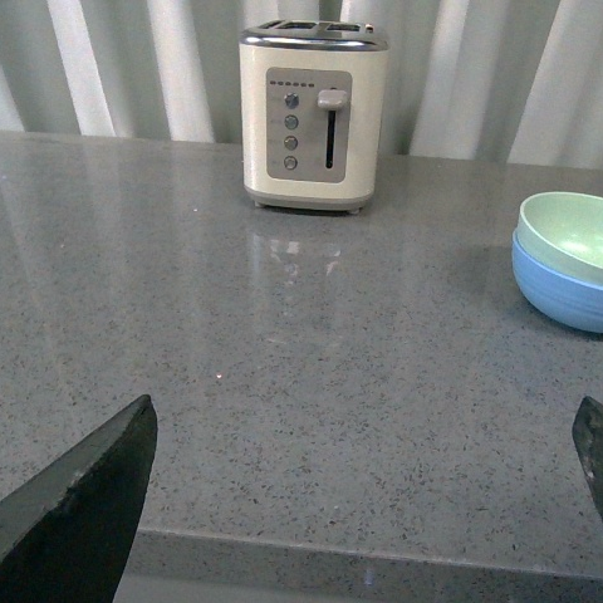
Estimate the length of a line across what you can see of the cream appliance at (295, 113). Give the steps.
Physical size: about 14.2 cm
Edges: (242, 112), (380, 117)
Size in pixels = sqrt((380 - 242)^2 + (117 - 112)^2) = 138 px
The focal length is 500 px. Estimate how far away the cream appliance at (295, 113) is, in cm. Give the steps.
Depth = focal length * physical size / size in pixels = 500 * 14.2 / 138 = 51.4 cm
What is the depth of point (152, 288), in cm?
43.2
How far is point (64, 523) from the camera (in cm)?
6.9
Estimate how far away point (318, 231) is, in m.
0.547
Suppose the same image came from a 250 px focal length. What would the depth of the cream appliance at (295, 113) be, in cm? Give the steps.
Depth = focal length * physical size / size in pixels = 250 * 14.2 / 138 = 25.7 cm
